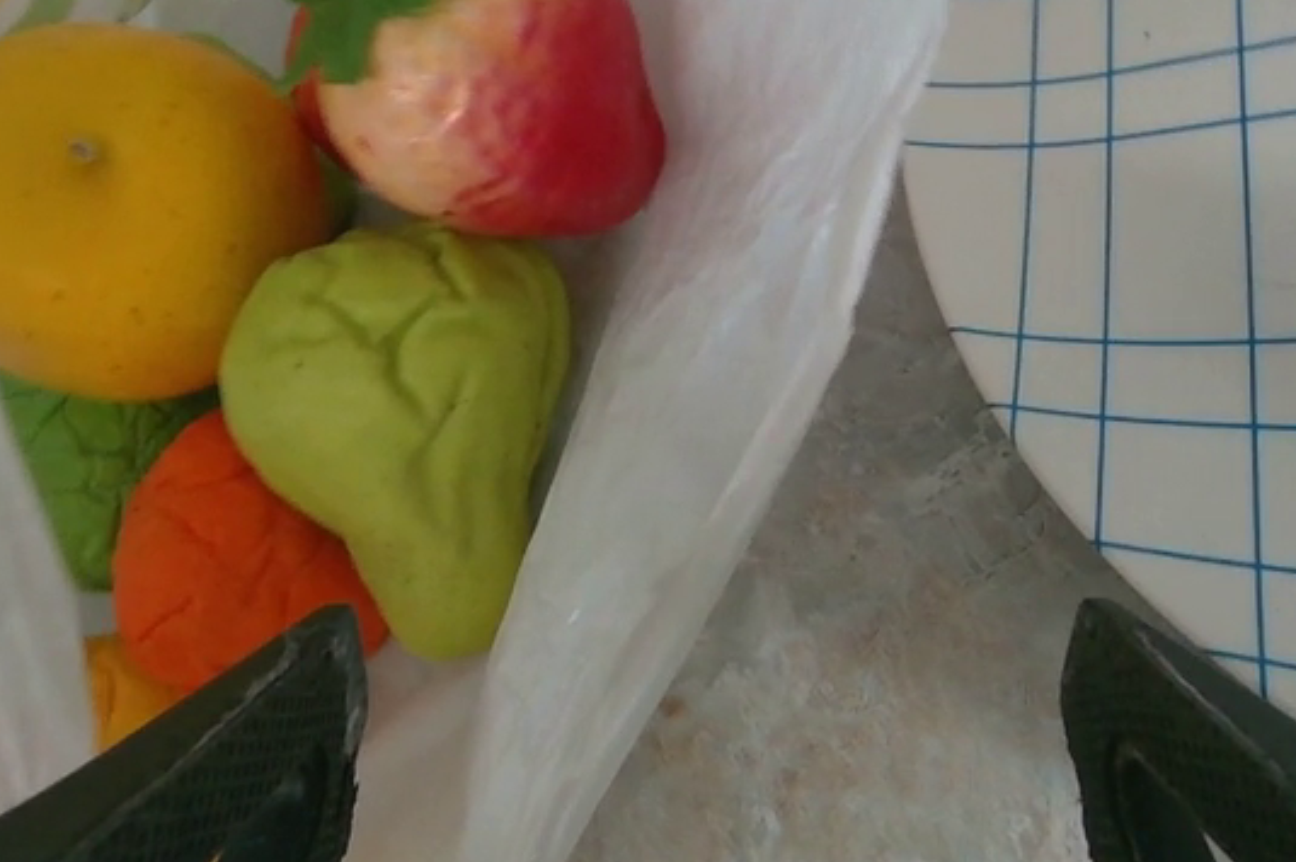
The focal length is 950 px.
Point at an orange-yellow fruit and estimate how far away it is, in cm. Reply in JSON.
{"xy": [95, 199], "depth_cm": 16.9}
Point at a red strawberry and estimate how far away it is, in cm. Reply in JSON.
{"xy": [490, 54], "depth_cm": 14.2}
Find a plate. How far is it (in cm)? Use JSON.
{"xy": [1222, 163], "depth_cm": 14.4}
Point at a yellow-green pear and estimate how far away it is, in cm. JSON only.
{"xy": [410, 417], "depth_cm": 17.0}
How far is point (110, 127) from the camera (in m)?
0.171
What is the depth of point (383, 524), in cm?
17.2
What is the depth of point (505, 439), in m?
0.183
